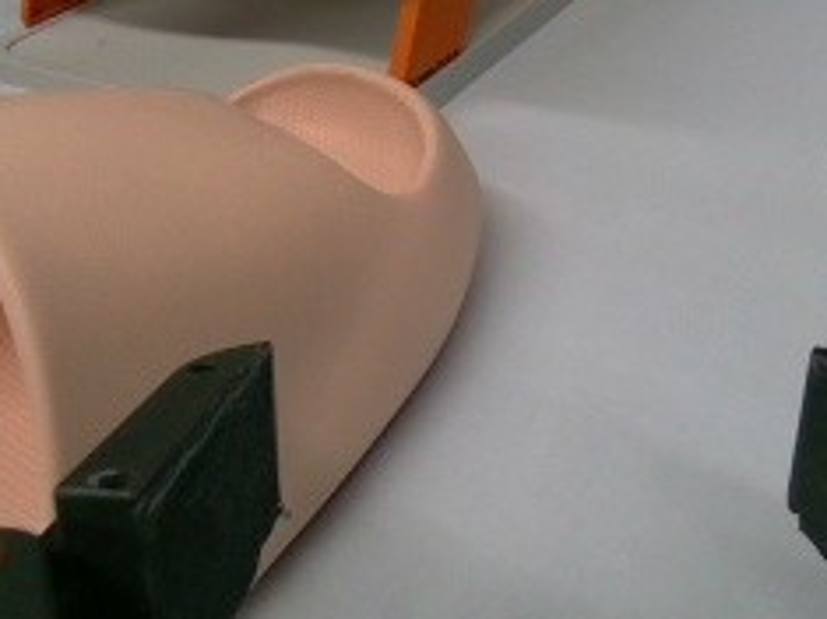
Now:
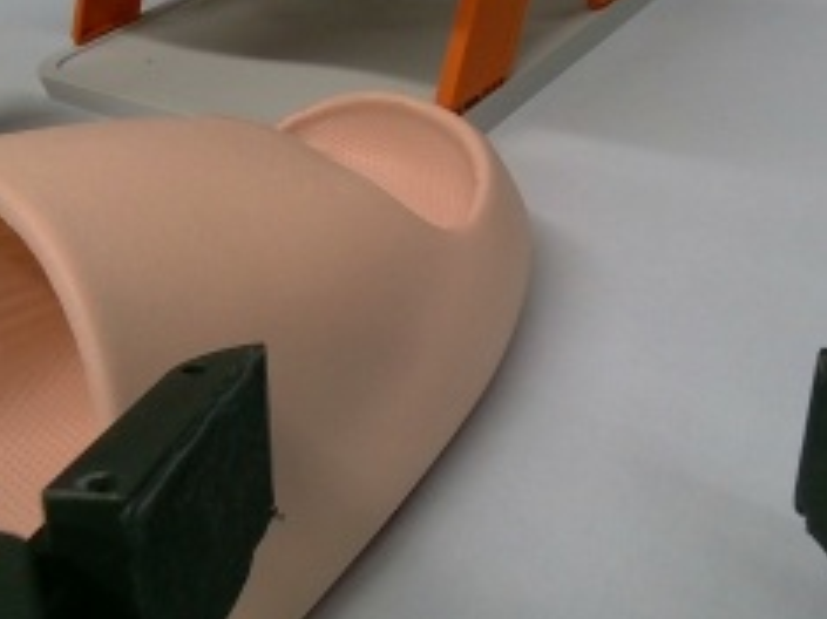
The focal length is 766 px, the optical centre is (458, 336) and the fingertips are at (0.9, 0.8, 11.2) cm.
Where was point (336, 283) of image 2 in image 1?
[277, 248]
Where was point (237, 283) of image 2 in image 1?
[174, 247]
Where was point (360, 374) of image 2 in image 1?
[306, 339]
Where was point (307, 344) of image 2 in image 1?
[248, 309]
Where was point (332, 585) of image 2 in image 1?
[287, 552]
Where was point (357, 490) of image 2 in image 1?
[306, 455]
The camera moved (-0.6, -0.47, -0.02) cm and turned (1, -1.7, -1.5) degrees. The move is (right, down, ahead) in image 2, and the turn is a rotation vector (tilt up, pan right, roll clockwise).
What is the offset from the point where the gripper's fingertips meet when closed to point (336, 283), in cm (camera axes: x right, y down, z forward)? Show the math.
Match in image 1: (277, 248)
Lens distortion: small
With the camera's turn undone = (277, 248) rotated by (-1, 1.7, 1.5) degrees = (303, 258)
Parallax in x = 303 - 336 = -33 px
Pixels from centre = 303 - 458 = -155 px
Depth = (focal length · move right - pixels from centre · move ahead) / parallax = (766 · (-0.6) - (-155) · (-0.02)) / (-33) = (-459.6 - 3.1) / (-33) = -462.7 / (-33) = 14.0 cm
Right of the camera = (x - centre x) · depth / focal length = (336 - 458) · 14.0 / 766 = -2.2 cm
Down from the camera = (y - centre y) · depth / focal length = (283 - 336) · 14.0 / 766 = -1.0 cm
From the fingertips = (right, down, depth) - fingertips = (-2.2, -1.0, 14.0) - (0.9, 0.8, 11.2) = (-3.1, -1.8, 2.8) cm
Between the fingers? no
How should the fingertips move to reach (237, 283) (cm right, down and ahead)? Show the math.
Match in image 1: (174, 247)
Lens distortion: small
With the camera's turn undone = (174, 247) rotated by (-1, 1.7, 1.5) degrees = (202, 254)
Parallax in x = 202 - 237 = -35 px
Pixels from centre = 202 - 458 = -256 px
Depth = (focal length · move right - pixels from centre · move ahead) / parallax = (766 · (-0.6) - (-256) · (-0.02)) / (-35) = (-459.6 - 5.12) / (-35) = -464.72 / (-35) = 13.3 cm
Right of the camera = (x - centre x) · depth / focal length = (237 - 458) · 13.3 / 766 = -3.8 cm
Down from the camera = (y - centre y) · depth / focal length = (283 - 336) · 13.3 / 766 = -0.9 cm
From the fingertips = (right, down, depth) - fingertips = (-3.8, -0.9, 13.3) - (0.9, 0.8, 11.2) = (-4.7, -1.7, 2.1) cm
Between the fingers? no
